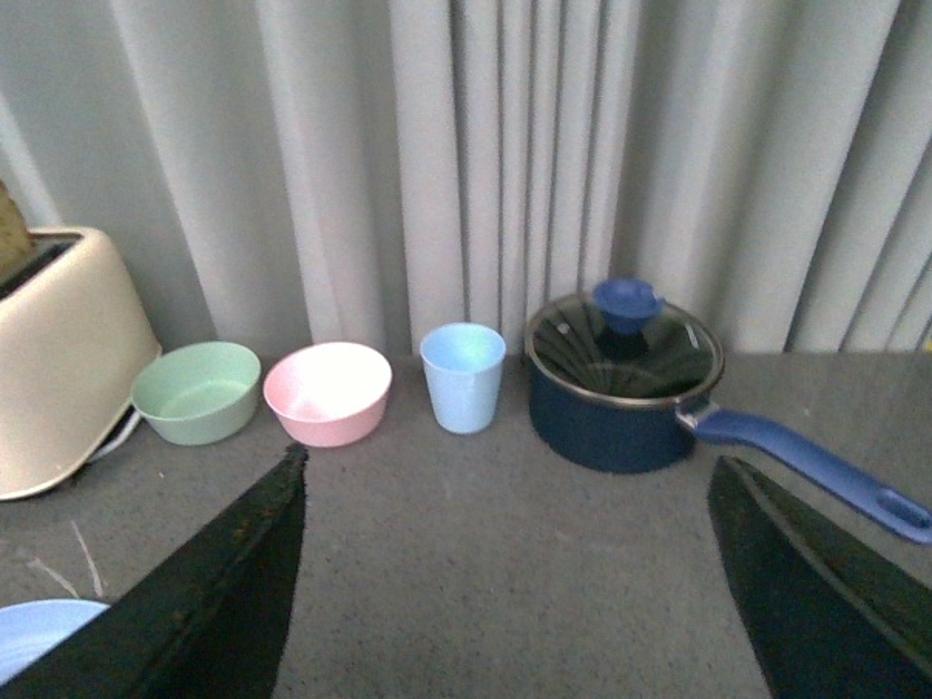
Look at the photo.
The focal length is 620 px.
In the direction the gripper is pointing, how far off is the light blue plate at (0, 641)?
159 mm.

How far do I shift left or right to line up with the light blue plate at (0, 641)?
Left by 293 mm.

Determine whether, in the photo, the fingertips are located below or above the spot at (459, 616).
Above.

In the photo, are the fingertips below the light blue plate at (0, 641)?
No.

